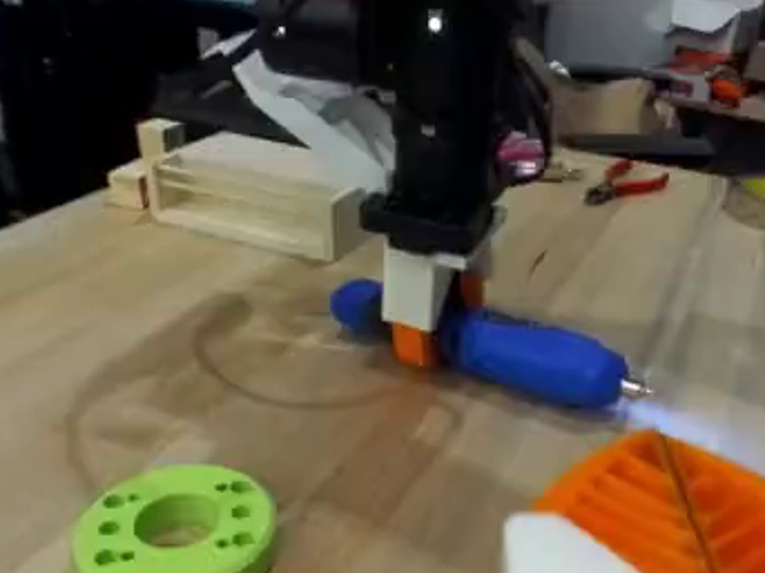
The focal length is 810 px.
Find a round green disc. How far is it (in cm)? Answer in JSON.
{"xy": [172, 540], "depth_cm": 38.6}
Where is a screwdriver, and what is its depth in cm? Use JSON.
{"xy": [549, 362], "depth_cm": 49.1}
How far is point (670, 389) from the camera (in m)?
0.537
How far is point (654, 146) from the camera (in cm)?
113.6
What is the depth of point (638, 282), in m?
0.677
